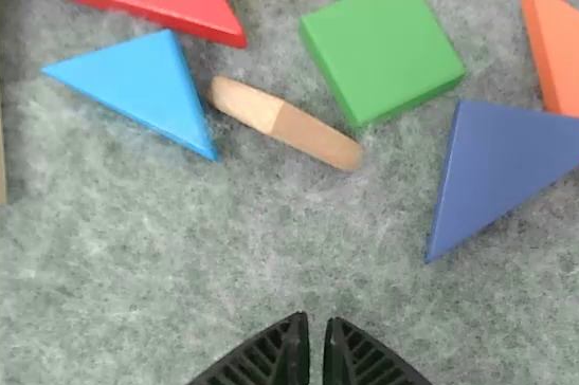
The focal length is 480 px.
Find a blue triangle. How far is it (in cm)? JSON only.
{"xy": [139, 76], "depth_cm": 12.3}
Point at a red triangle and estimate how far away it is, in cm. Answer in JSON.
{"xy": [212, 20], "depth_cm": 12.9}
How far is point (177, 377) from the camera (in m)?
0.128
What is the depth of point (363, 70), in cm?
13.3
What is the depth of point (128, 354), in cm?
12.7
